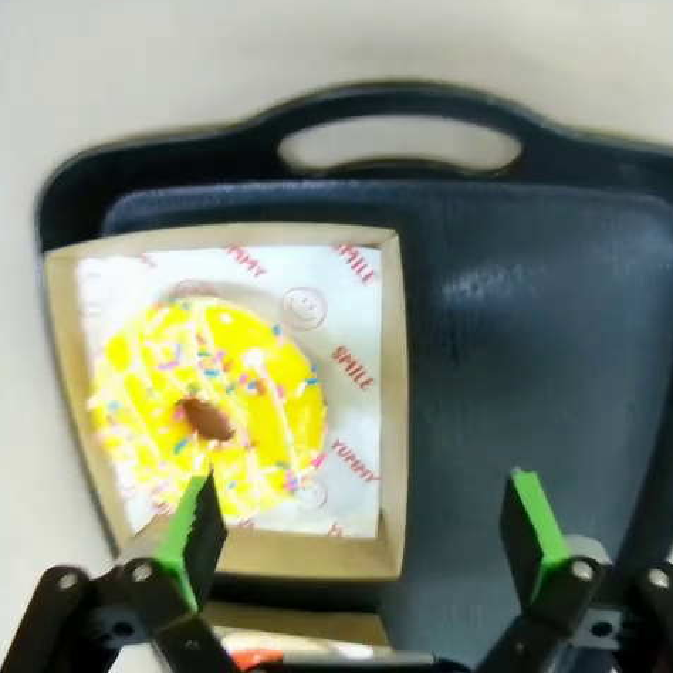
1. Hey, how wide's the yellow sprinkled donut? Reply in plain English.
A grasp on the yellow sprinkled donut requires a jaw opening of about 9.3 centimetres.
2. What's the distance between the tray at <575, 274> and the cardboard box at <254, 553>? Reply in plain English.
Measured point to point, the tray at <575, 274> and the cardboard box at <254, 553> are 18.5 centimetres apart.
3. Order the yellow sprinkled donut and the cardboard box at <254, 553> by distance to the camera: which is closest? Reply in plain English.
The nearer to the camera, of the yellow sprinkled donut and the cardboard box at <254, 553>, is the yellow sprinkled donut.
